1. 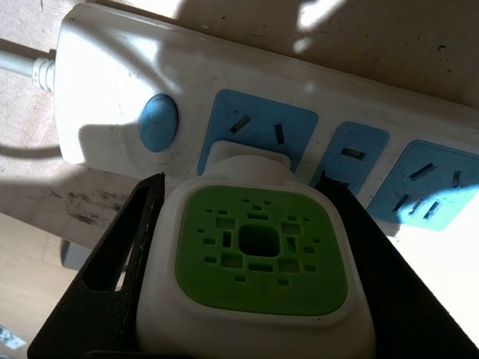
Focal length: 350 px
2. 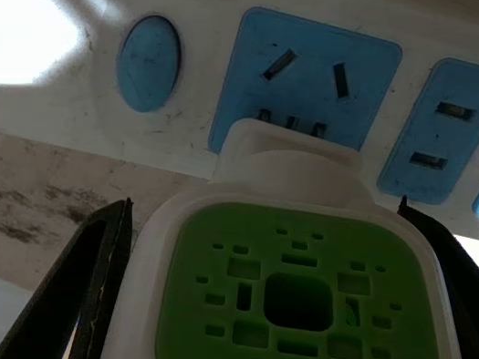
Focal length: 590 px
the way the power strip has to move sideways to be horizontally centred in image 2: right.
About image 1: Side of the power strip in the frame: right.
